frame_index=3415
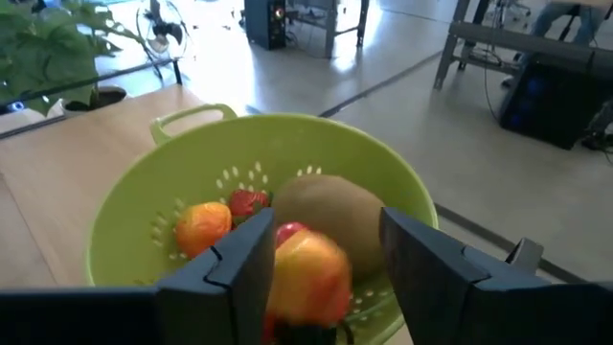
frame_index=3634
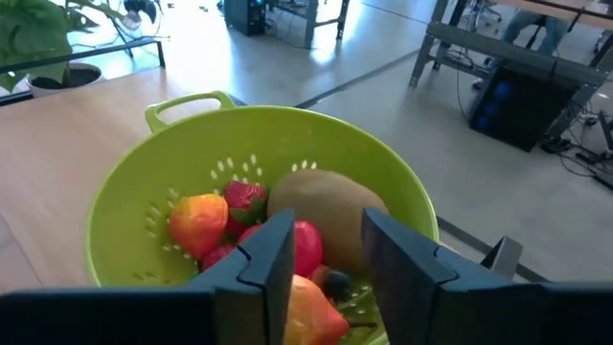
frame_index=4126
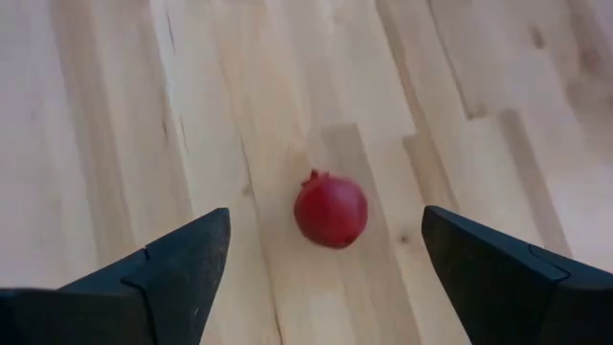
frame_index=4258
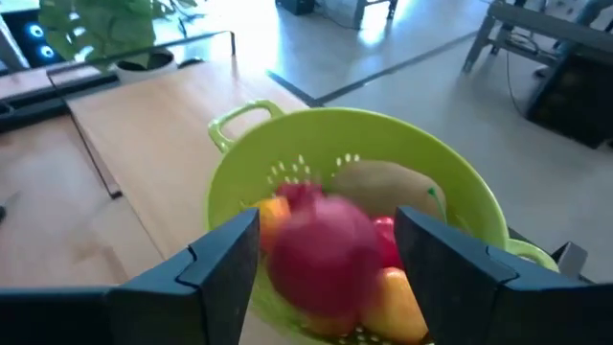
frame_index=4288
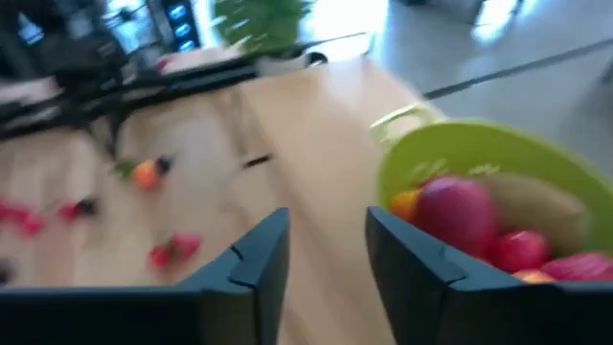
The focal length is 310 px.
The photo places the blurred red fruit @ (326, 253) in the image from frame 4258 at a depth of 12.1 centimetres.
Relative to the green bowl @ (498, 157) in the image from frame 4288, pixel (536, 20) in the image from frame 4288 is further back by 267.9 centimetres.
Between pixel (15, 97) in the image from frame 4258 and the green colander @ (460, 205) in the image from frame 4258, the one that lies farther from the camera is pixel (15, 97) in the image from frame 4258.
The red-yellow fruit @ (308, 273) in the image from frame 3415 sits 10.3 centimetres from the camera.
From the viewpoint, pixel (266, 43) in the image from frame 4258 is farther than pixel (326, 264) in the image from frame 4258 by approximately 264.7 centimetres.
